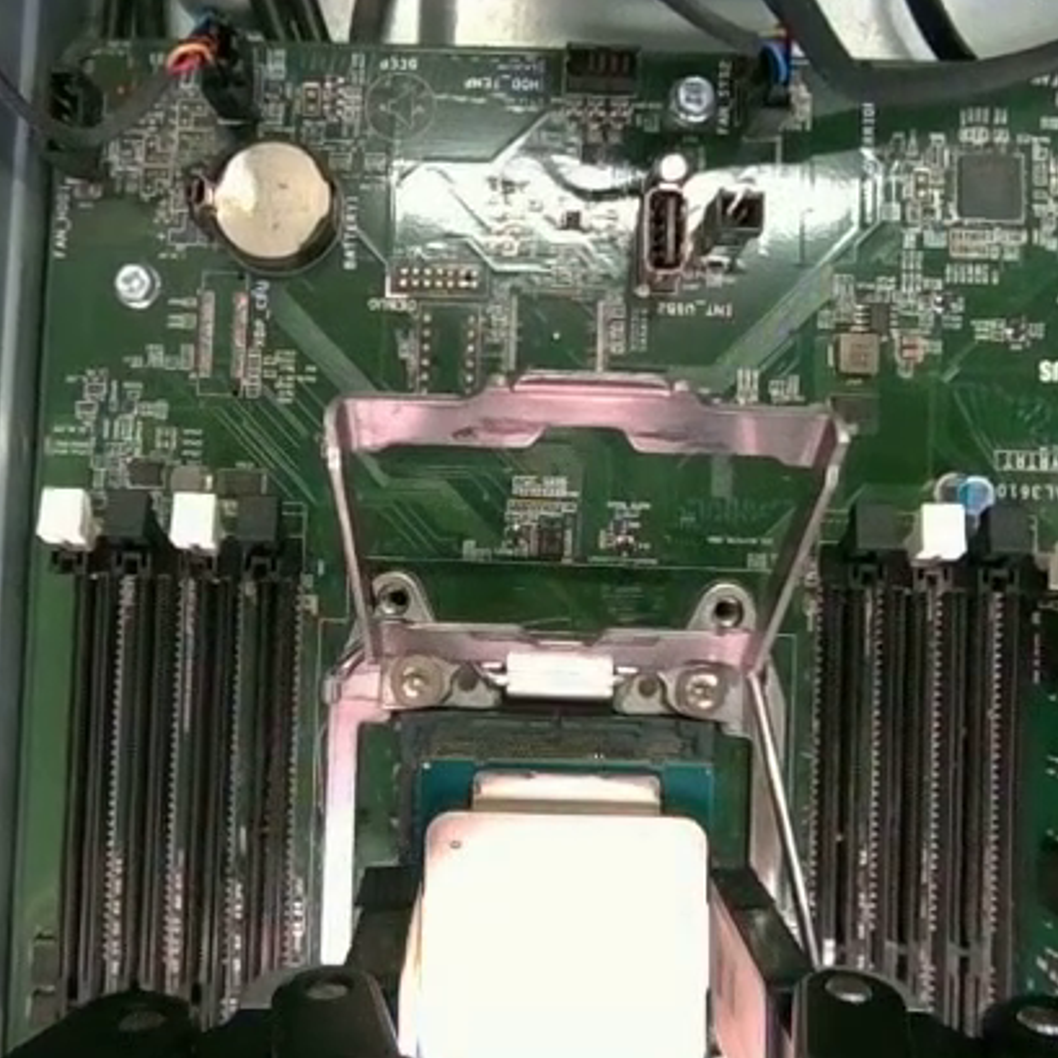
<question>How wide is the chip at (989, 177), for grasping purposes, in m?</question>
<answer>About 0.012 m.</answer>
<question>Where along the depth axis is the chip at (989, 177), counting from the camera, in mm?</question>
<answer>Estimated at 176 mm.</answer>
